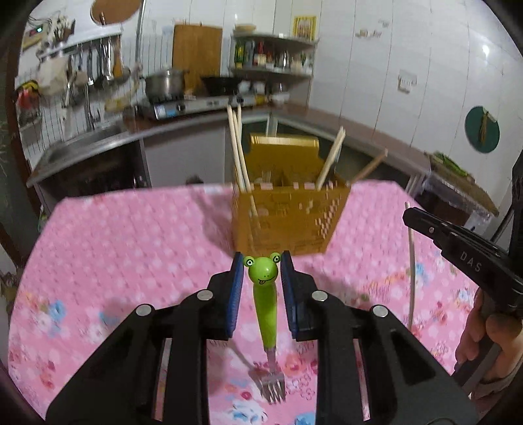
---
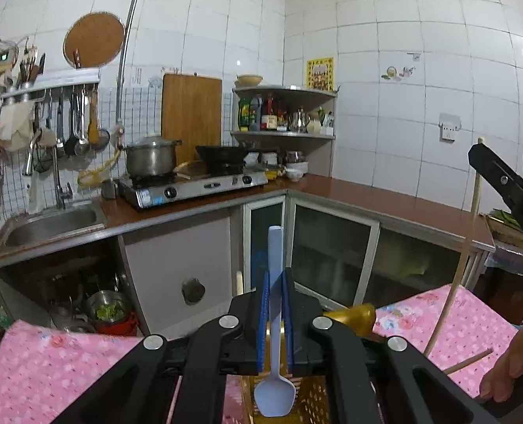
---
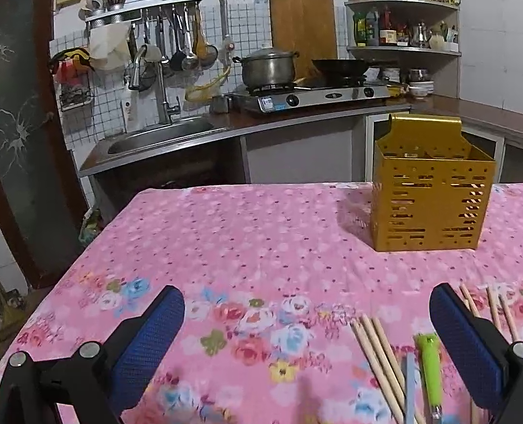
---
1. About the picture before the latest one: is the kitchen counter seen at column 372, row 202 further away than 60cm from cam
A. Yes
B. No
A
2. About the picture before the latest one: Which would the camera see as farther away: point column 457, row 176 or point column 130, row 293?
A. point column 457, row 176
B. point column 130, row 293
A
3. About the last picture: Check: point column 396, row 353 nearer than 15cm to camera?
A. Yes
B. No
B
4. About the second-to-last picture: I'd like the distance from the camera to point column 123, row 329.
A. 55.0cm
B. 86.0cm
B
